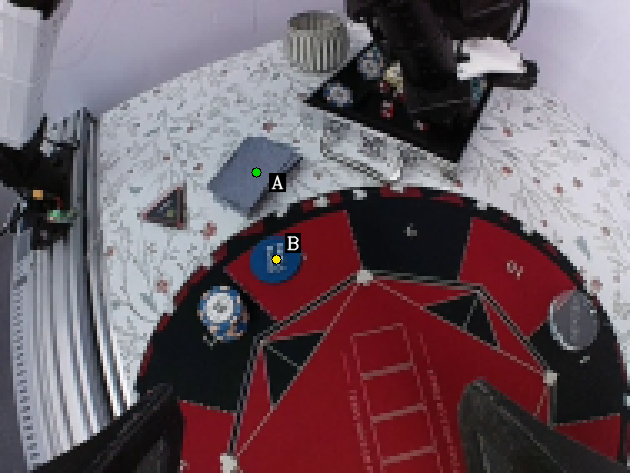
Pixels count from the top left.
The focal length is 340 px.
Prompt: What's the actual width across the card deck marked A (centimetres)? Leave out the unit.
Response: 9.5

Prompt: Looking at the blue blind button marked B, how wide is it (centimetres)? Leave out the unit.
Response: 5.0

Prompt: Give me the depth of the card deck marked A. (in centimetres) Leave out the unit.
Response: 34.6

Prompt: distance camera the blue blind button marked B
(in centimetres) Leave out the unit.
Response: 31.3

